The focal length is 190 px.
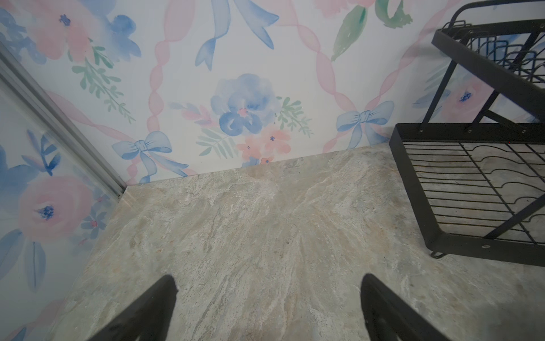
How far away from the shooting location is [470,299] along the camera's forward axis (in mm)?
278

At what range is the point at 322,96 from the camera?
1.460 ft

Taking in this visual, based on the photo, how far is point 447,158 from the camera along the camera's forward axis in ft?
1.519

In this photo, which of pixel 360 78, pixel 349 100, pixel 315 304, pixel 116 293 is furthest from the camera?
pixel 349 100

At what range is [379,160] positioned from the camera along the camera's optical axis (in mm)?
480

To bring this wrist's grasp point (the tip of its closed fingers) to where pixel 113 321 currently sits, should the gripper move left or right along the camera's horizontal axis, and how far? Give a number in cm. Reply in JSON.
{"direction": "left", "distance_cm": 5.1}

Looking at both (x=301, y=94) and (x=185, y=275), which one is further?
(x=301, y=94)

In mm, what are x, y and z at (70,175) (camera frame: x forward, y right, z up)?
(436, -453, 1)

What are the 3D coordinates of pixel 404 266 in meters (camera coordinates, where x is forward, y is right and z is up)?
(0.314, 0.225, -0.141)

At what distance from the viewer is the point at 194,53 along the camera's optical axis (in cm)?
36.6

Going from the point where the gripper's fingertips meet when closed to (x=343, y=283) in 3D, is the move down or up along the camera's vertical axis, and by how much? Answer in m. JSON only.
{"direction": "down", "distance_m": 0.113}

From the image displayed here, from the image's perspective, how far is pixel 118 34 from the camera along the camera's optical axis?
1.102 feet

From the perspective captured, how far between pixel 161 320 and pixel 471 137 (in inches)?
26.08

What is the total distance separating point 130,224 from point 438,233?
595 millimetres

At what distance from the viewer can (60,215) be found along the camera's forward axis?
0.404 m

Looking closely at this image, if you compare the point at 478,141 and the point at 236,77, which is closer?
the point at 236,77

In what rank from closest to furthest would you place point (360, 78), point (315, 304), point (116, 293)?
1. point (315, 304)
2. point (116, 293)
3. point (360, 78)

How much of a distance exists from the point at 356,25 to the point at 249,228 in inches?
16.76

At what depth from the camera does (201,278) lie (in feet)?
1.125

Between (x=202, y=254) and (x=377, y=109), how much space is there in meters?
0.512

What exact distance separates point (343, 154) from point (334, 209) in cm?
17.2

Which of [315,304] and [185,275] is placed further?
[185,275]

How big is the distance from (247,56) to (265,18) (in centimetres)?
6.7

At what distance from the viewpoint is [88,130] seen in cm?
44.1

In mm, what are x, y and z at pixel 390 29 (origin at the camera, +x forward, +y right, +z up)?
(372, 238, 266)

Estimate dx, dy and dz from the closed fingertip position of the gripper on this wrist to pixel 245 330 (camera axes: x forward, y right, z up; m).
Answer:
(0.191, -0.033, -0.166)

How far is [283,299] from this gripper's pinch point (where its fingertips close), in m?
0.252
